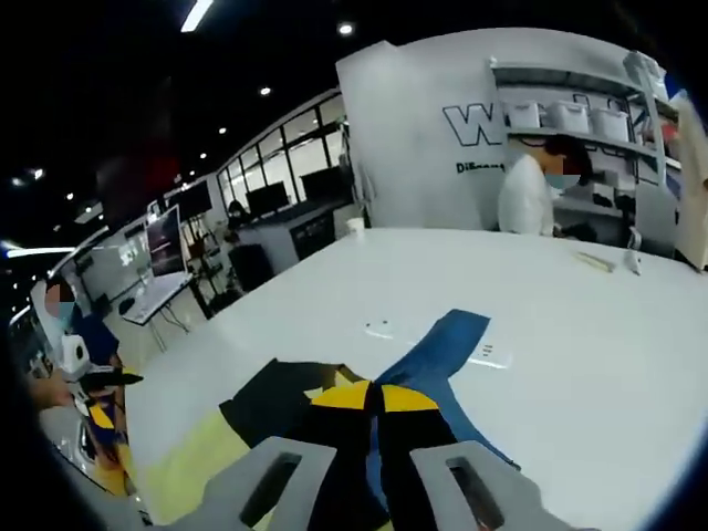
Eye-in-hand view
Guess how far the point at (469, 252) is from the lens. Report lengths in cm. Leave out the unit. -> 34.6
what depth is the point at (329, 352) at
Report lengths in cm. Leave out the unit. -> 25.5
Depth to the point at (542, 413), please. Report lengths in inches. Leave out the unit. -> 5.4
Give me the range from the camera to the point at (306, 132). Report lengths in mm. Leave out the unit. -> 2152
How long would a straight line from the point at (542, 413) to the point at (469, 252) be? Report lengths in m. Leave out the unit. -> 0.264
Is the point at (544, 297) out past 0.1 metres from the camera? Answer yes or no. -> yes
